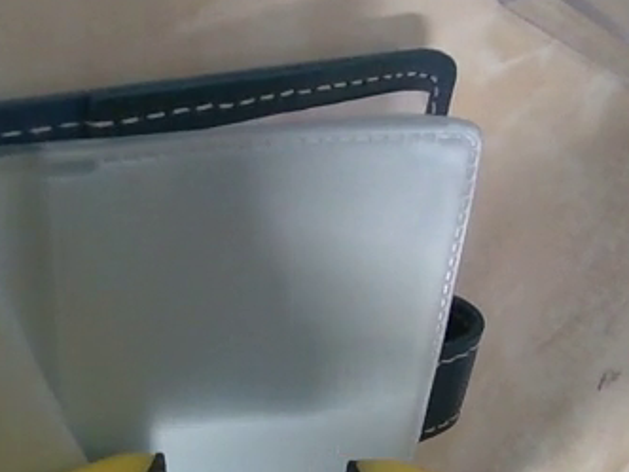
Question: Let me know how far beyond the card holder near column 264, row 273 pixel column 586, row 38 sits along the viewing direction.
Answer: 56 millimeters

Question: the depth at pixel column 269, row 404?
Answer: 97 millimeters

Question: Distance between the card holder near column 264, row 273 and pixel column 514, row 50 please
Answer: 68 millimeters

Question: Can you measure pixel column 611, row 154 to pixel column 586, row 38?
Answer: 38 millimeters

